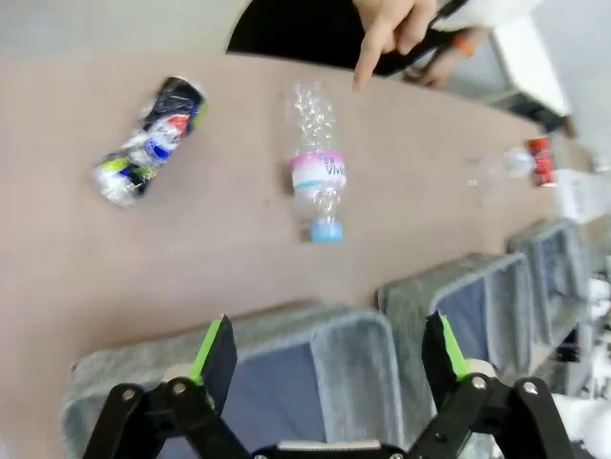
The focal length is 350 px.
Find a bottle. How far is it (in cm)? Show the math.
Position in the image: (317, 164)
Edges: (290, 166), (342, 159)
Apparent size = sqrt((342 - 290)^2 + (166 - 159)^2) = 52 px
Actual size ≈ 5.3 cm
Distance = focal length * actual size / apparent size = 350 * 5.3 / 52 = 35.7 cm
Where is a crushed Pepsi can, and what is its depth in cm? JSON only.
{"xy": [124, 174], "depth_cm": 23.7}
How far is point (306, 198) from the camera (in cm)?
34.7
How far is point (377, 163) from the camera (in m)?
0.44
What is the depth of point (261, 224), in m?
0.35
